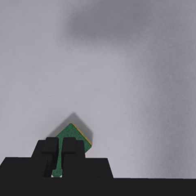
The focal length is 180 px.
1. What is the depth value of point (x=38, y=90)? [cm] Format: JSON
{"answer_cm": 38.8}
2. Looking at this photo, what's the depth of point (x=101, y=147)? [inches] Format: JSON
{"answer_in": 14.5}
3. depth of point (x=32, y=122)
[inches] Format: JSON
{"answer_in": 14.8}
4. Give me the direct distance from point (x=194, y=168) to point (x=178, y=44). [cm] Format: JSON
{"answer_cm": 24.8}
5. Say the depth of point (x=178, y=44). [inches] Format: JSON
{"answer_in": 15.7}
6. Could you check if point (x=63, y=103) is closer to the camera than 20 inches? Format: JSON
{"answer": true}
